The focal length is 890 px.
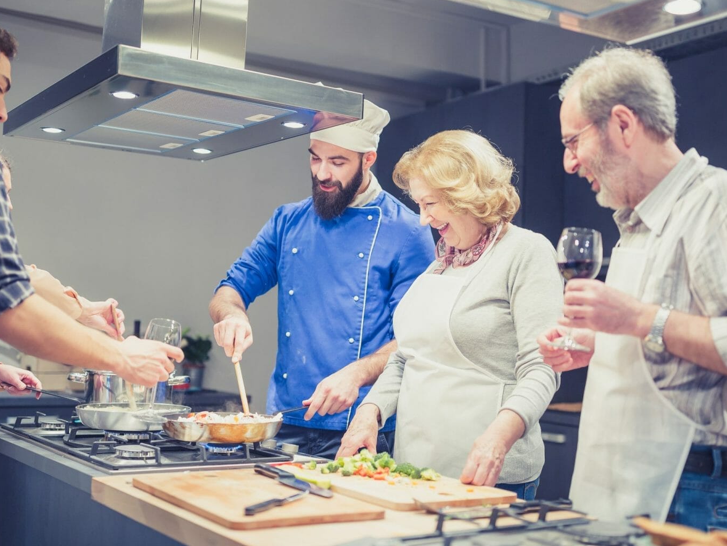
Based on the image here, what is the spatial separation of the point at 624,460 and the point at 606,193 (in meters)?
0.46

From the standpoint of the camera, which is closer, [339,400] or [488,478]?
[488,478]

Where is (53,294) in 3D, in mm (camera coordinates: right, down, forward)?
(-825, 56, 2352)

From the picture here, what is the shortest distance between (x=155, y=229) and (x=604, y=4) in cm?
336

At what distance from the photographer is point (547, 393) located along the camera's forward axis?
70.7 inches

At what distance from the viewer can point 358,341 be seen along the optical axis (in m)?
2.46

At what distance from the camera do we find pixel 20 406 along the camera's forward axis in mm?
3606

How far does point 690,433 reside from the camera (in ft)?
4.43

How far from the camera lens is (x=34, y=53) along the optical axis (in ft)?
14.0

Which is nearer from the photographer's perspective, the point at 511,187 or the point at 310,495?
the point at 310,495

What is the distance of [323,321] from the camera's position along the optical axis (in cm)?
250

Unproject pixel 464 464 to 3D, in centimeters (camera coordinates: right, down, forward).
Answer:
(22, 41, 192)

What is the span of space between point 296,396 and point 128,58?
114cm

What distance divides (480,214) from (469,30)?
3434 mm

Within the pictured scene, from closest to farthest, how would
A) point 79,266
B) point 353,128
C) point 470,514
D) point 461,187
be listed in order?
point 470,514, point 461,187, point 353,128, point 79,266

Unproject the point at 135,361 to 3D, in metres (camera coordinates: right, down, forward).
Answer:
(-0.41, 0.16, 1.58)

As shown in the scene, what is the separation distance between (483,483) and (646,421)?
1.14ft

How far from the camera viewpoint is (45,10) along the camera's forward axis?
4.14m

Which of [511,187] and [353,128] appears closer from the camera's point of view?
[511,187]

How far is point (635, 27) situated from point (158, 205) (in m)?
3.31

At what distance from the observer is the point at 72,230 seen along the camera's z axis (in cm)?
439

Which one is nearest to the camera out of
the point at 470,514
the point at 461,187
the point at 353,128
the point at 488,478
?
the point at 470,514

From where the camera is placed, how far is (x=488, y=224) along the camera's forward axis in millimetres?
2042
